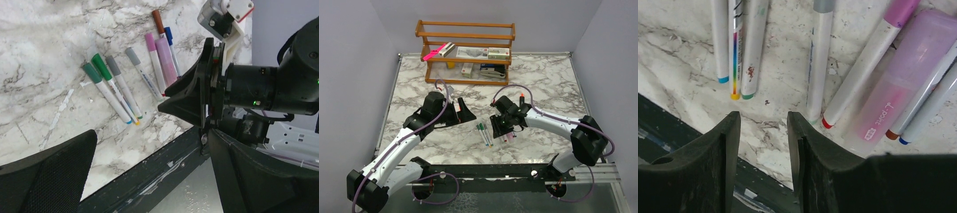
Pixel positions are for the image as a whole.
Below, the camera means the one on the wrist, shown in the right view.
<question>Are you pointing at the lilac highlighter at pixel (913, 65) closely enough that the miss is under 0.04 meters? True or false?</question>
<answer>false</answer>
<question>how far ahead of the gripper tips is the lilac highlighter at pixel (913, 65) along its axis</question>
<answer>roughly 0.013 meters</answer>
